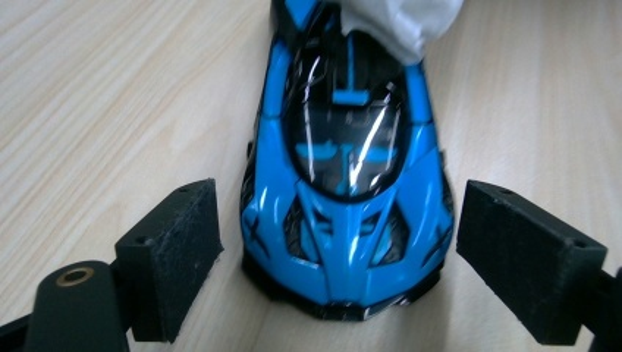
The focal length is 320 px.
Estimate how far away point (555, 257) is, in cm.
6.3
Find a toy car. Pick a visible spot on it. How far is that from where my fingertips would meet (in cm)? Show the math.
Where the fingertips would meet: at (338, 197), depth ≈ 11.4 cm
Toy car: at (346, 211), depth ≈ 10.0 cm
Forward = object depth - fingertip depth = 10.0 - 11.4 = -1.4 cm
Right of the fingertips ≈ 0.2 cm
Down from the fingertips ≈ 0.4 cm
Straight-line distance = √(forward² + right² + down²) = √((-1.4)² + 0.2² + 0.4²) = 1.5 cm
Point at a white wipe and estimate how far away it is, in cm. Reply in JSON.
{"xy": [405, 22], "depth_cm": 10.3}
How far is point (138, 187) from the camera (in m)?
0.127
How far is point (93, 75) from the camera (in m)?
0.153
